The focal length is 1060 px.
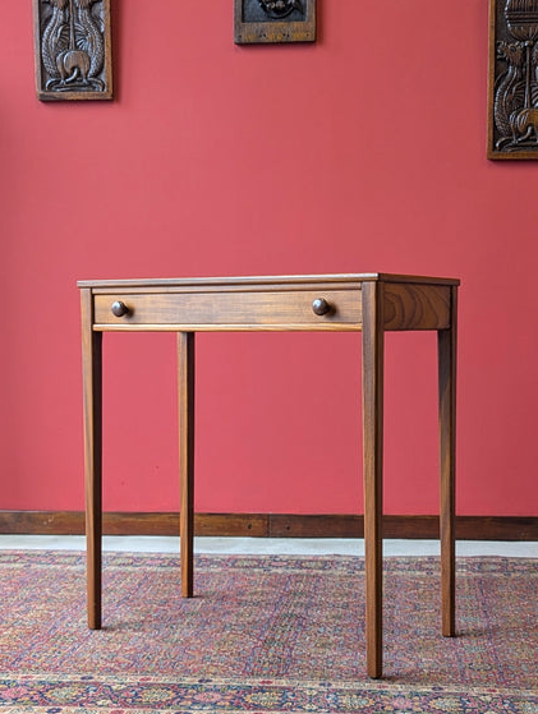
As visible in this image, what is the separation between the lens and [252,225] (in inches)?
132

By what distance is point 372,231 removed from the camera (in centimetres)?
329

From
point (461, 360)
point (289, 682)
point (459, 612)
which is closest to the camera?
point (289, 682)

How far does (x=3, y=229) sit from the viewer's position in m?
3.45

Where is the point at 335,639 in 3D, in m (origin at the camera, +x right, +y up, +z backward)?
(0.14, -0.61, -2.26)

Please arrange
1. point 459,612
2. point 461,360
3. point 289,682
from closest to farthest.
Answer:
point 289,682 → point 459,612 → point 461,360

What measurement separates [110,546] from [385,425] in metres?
0.93

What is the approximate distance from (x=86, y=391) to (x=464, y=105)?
157 cm

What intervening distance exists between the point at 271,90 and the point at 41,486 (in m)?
1.47

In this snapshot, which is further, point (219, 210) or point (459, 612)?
point (219, 210)

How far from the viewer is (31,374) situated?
344 centimetres

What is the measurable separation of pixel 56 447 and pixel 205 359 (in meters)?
0.57

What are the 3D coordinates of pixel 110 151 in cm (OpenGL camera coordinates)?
(-50, 65, -340)

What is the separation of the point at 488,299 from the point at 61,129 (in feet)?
4.77

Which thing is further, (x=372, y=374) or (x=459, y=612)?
(x=459, y=612)

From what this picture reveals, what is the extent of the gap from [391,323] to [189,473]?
0.82 meters

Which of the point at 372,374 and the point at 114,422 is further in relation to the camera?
the point at 114,422

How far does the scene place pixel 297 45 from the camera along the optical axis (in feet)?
10.9

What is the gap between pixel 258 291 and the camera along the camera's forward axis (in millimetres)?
2119

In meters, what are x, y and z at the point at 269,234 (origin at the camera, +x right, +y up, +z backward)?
(0.00, 0.38, -3.33)

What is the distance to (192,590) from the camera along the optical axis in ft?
8.66

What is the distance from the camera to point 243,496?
337cm

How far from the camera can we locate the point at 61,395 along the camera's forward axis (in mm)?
3430
